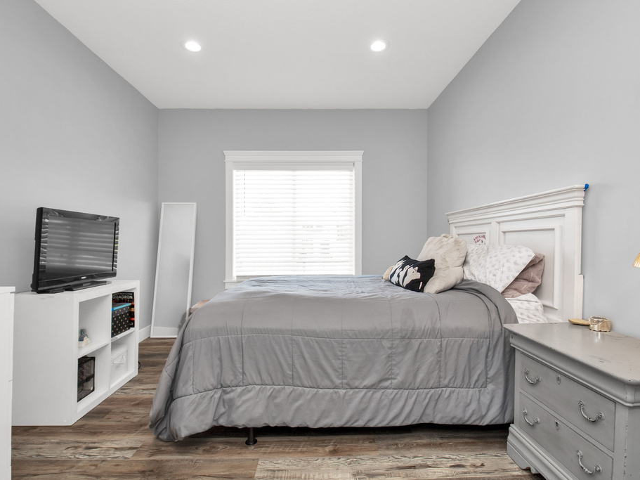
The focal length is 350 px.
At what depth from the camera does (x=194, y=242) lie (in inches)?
163

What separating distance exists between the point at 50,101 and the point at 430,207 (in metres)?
3.61

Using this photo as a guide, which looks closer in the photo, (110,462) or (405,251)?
(110,462)

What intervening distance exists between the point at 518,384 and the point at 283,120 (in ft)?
11.6

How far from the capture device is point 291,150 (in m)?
4.16

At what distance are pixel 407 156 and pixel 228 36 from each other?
2.36 m

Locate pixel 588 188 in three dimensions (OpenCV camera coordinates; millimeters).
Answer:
(1330, -255, 1720)

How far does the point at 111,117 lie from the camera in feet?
10.6

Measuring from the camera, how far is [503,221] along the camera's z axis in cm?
244

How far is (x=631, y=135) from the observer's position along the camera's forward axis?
1.48 meters

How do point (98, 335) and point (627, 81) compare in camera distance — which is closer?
point (627, 81)

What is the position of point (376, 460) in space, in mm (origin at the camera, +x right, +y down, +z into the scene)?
(270, 1054, 1675)

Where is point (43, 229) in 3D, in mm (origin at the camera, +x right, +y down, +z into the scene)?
(-1616, -63, 2079)

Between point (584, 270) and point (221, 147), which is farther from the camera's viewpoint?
point (221, 147)

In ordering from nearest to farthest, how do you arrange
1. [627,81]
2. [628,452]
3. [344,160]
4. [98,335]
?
[628,452] < [627,81] < [98,335] < [344,160]

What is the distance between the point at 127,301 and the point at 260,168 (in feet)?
6.88

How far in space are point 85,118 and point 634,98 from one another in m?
3.53

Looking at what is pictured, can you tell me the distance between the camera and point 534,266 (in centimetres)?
199

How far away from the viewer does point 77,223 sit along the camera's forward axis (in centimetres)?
238

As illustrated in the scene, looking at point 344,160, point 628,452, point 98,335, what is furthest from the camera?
point 344,160

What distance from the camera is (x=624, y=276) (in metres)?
1.52

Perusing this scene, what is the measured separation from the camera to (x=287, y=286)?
2.48m

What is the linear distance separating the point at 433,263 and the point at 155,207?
129 inches
